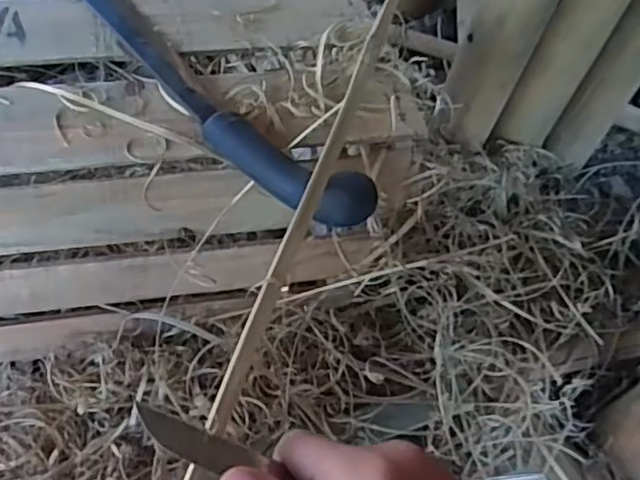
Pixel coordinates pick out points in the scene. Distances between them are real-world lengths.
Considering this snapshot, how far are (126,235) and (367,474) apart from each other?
0.371 metres

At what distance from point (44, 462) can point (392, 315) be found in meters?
0.429

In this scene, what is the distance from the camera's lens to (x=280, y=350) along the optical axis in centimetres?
69.0

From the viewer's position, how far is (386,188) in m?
0.578

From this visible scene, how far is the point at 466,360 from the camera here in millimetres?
747

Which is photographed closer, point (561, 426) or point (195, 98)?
point (195, 98)

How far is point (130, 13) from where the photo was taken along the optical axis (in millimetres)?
559

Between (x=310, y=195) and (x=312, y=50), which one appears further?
(x=312, y=50)

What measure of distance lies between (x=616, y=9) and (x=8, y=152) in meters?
0.720

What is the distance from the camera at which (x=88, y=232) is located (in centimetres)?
52.4

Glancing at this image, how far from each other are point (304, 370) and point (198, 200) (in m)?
0.269

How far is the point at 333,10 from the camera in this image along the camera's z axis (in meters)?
0.622

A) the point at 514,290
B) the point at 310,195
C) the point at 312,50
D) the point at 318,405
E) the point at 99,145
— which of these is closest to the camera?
the point at 310,195

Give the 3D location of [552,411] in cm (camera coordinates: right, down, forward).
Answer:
(23.6, 18.0, 73.2)

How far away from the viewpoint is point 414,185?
0.597 meters

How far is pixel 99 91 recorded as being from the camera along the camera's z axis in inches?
19.77

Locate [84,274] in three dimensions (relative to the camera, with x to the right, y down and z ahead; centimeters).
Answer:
(-22.9, 3.4, 57.2)

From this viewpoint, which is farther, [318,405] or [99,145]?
[318,405]

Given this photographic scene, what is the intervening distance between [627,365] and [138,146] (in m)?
0.667

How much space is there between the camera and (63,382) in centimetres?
66.6

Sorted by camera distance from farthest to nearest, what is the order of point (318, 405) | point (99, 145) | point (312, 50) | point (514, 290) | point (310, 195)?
1. point (514, 290)
2. point (318, 405)
3. point (312, 50)
4. point (99, 145)
5. point (310, 195)

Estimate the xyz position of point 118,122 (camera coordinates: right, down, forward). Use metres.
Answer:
(-0.167, -0.097, 0.488)

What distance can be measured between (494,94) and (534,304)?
0.925ft
